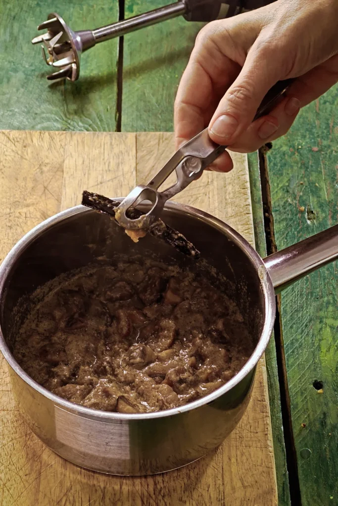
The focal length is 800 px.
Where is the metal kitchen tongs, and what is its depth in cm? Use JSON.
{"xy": [183, 168], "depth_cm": 46.4}
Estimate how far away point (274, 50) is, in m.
0.48
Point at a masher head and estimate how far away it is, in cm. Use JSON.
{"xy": [63, 47], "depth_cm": 65.1}
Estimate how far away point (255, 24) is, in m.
0.50
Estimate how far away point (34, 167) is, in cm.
57.6
